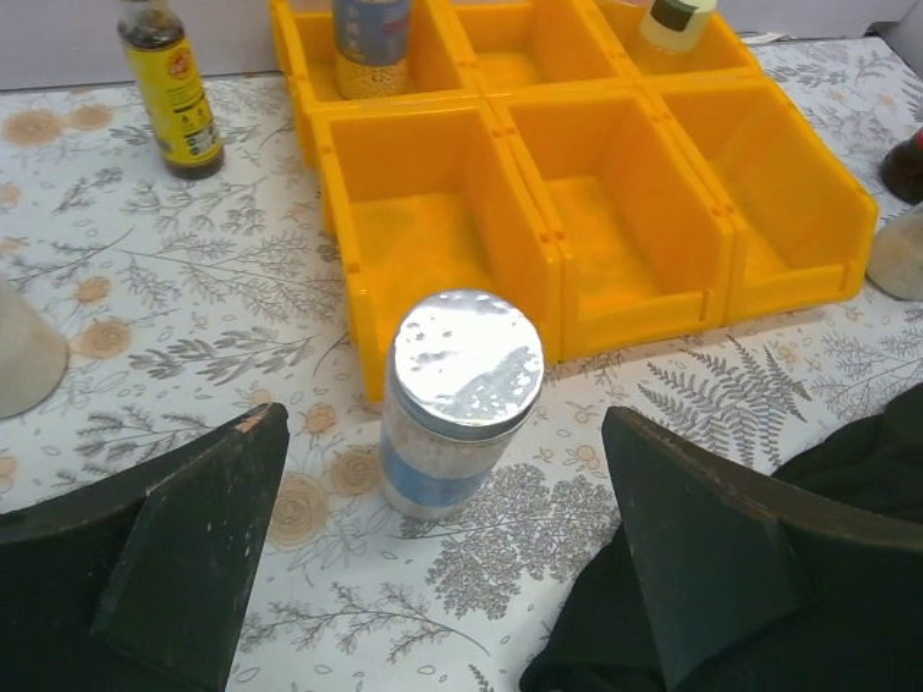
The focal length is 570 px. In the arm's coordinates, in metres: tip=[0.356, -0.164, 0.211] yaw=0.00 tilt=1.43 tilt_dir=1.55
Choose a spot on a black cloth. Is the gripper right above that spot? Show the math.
Black cloth: pixel (867, 467)
Where the gripper would land: (394, 561)
Gap right in the picture ≈ 0.279 m
Gap up in the picture ≈ 0.057 m
Picture right, in the arm's axes = (cos(yaw), sin(yaw)) = (cos(0.00), sin(0.00)) = (1.000, 0.000)
Picture up, in the arm's axes = (-sin(yaw), cos(yaw)) = (0.000, 1.000)
Move = gap right · picture right + gap up · picture up = 0.279 · (1.000, 0.000) + 0.057 · (0.000, 1.000) = (0.279, 0.057) m
Goal = tip + move = (0.356, -0.164) + (0.279, 0.057) = (0.635, -0.107) m
Distance to move = √(0.279² + 0.057²) = 0.285 m
Lined up (within 0.02 m)? 0.285 ≥ 0.02, so no
